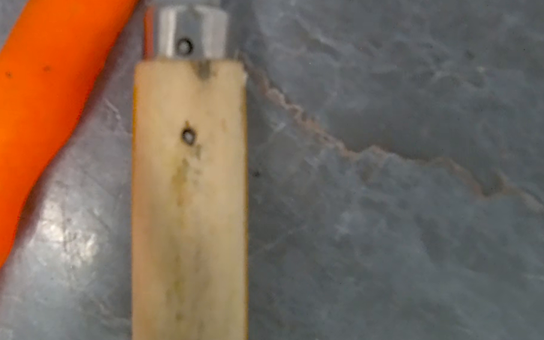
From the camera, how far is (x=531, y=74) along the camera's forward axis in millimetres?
94

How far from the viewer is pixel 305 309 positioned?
96 mm

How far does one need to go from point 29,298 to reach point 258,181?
58mm

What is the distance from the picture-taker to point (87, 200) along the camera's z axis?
0.083m

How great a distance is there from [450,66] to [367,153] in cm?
2.3

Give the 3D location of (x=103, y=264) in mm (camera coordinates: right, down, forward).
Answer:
(-38, 20, 86)

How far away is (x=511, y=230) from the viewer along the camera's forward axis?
100 mm

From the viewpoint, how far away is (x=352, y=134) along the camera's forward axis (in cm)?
9.0

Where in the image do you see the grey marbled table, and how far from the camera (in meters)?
(497, 113), 0.094 meters

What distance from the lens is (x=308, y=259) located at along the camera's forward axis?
94 mm

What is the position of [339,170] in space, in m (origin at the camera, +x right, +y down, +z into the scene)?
(0.013, 0.000, 0.091)

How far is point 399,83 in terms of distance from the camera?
3.52 inches

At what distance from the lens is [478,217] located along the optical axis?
0.098 meters

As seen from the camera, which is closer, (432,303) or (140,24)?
(140,24)

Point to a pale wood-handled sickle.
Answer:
(188, 208)

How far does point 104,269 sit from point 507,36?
0.313 ft

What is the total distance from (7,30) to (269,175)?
62 millimetres
